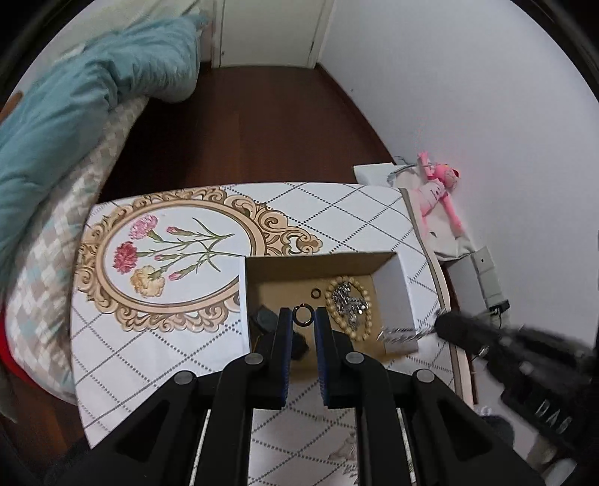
* **the table at pixel column 150, row 355 z-depth:** 21.3cm
* **pixel column 216, row 166 depth (from camera):** 90.4cm
* **real distance the open cardboard box at pixel column 318, row 263 to the pink plush toy at pixel column 436, row 191:** 67.6cm
